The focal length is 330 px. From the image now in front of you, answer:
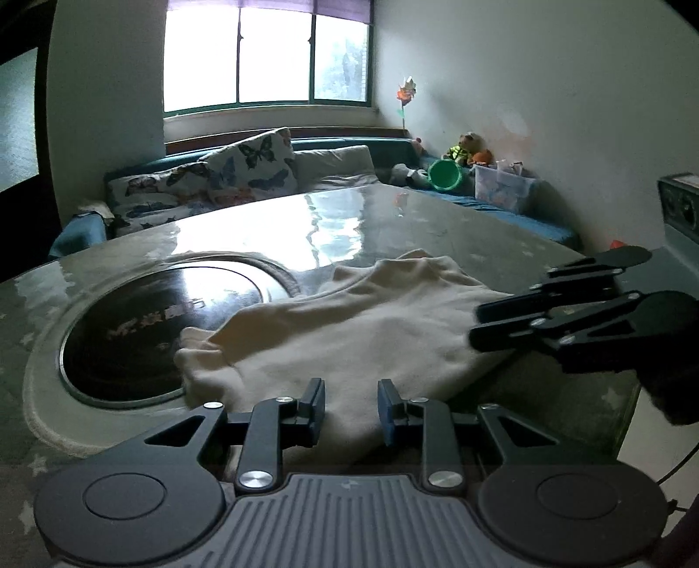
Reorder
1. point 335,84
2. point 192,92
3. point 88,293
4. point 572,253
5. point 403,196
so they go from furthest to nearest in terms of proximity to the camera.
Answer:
point 335,84
point 192,92
point 403,196
point 572,253
point 88,293

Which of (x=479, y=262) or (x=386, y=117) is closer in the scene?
(x=479, y=262)

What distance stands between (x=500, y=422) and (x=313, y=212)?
21.76 inches

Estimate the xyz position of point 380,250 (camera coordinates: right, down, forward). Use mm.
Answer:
(40, -77, 431)

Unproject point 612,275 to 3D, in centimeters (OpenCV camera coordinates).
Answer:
(18.3, -2.3, 17.3)

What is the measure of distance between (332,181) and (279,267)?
6.019ft

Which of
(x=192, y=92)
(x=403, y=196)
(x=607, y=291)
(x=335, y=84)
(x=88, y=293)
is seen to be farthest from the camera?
(x=335, y=84)

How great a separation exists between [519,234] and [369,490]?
584 millimetres

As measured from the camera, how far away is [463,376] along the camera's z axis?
0.187 meters

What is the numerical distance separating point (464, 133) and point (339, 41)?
163.3 centimetres

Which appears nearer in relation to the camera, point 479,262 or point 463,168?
point 479,262

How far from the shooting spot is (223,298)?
0.328 metres

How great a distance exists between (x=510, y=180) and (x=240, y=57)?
2.441 metres

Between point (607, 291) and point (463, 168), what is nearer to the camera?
point (607, 291)

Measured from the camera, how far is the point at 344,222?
52.9cm

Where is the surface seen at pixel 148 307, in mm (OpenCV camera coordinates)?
(-222, 0, 311)

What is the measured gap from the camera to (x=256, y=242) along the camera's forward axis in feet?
1.506

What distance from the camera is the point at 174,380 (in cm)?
22.4

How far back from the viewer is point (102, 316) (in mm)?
294

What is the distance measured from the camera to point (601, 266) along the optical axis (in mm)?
189

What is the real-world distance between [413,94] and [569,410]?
3.105 metres

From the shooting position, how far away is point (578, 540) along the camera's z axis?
0.037 metres

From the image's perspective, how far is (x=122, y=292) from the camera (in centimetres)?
33.7
